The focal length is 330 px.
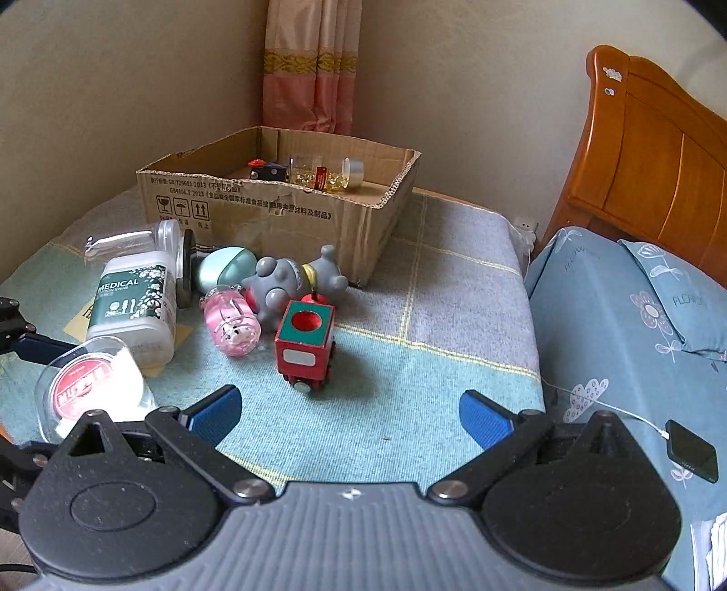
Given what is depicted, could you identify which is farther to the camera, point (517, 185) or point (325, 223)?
point (517, 185)

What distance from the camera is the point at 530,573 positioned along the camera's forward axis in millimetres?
33

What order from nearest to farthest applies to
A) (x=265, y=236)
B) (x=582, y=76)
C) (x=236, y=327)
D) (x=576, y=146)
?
(x=236, y=327), (x=265, y=236), (x=582, y=76), (x=576, y=146)

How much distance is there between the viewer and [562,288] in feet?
2.377

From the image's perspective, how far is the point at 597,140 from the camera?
2.136 feet

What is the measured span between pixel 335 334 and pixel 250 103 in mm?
776

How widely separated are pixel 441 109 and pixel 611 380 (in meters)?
0.893

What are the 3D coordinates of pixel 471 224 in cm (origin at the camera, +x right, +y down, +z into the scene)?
(16.3, -11.6, 42.4)

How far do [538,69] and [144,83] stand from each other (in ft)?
3.372

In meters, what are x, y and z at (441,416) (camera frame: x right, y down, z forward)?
(0.058, 0.067, 0.203)

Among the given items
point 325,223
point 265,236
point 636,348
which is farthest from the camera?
point 636,348

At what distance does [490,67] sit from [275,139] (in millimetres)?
782

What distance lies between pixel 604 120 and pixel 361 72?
0.751m

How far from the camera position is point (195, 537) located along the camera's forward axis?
0.039 meters

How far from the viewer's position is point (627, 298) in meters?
0.560

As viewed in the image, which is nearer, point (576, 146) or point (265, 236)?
point (265, 236)

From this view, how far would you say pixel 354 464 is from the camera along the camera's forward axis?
6.82 inches

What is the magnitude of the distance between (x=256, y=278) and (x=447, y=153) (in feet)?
3.189

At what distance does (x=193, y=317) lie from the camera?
241 mm

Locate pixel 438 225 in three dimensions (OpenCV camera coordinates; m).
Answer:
(0.110, -0.107, 0.406)

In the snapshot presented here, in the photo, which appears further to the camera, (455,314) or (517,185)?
(517,185)

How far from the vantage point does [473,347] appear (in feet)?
0.831

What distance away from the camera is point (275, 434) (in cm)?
18.1
